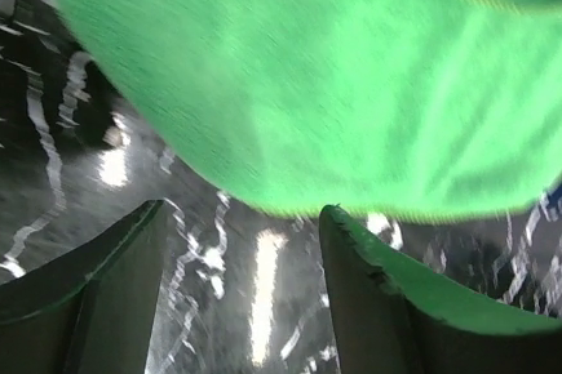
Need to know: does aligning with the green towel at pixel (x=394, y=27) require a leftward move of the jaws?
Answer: No
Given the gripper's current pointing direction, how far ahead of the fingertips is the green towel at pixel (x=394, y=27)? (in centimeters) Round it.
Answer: 8 centimeters
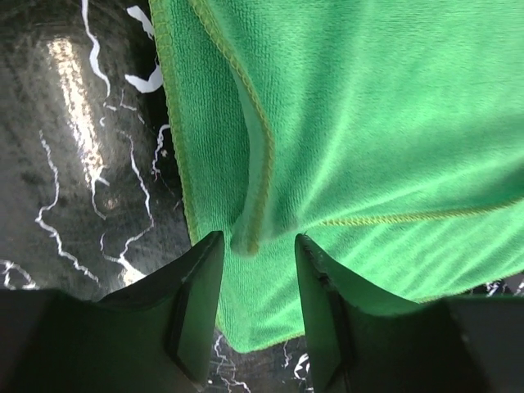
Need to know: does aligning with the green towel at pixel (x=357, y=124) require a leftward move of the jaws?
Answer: No
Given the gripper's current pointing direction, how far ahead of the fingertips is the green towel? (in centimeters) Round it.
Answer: 5 centimeters
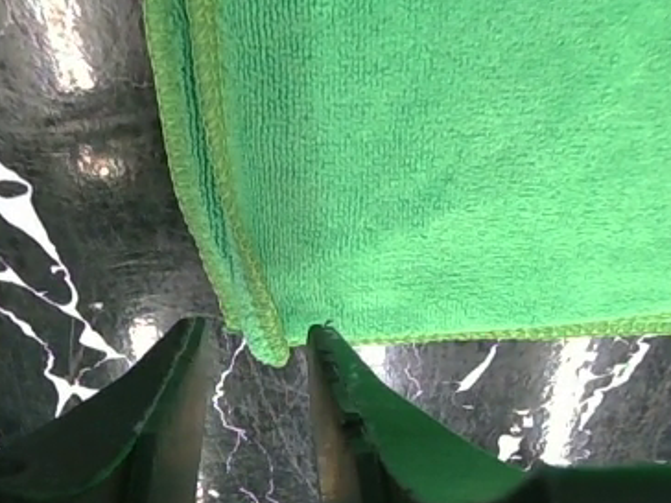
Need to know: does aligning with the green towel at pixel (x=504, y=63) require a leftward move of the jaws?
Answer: No
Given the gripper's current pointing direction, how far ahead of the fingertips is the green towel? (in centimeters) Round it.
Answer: 4 centimeters
